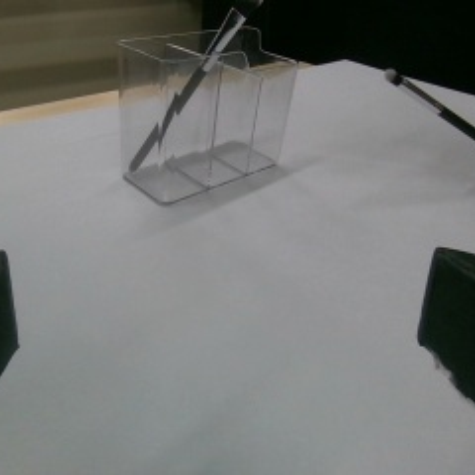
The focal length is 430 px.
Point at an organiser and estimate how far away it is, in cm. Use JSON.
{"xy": [218, 143], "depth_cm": 30.9}
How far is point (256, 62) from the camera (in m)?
0.347
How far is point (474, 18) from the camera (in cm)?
97.4
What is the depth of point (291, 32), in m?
1.391
